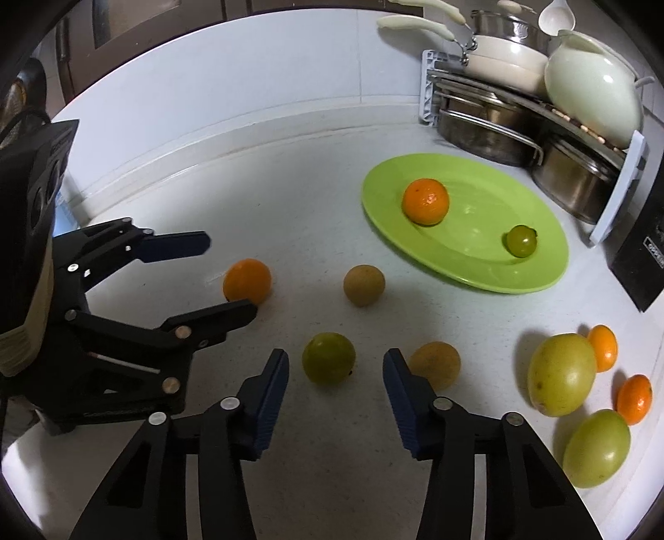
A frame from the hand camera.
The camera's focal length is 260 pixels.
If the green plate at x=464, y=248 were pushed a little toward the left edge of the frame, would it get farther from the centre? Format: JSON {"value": "no"}
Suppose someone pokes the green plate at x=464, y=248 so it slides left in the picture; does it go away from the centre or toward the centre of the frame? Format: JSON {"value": "toward the centre"}
